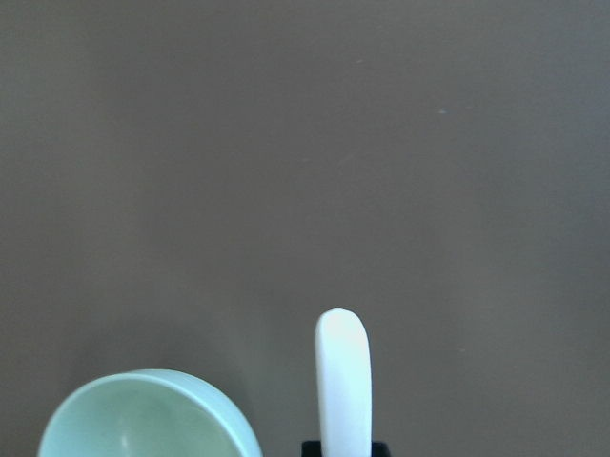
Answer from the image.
The surface at (588, 160) from the surface at (110, 416), distance? (Unit: mm) Roughly is fine.
308
Give the depth of the surface at (397, 59) relative to the camera. (Unit: mm) Roughly is fine.
253
So which is further, the surface at (588, 160) or the surface at (119, 428)?
surface at (119, 428)
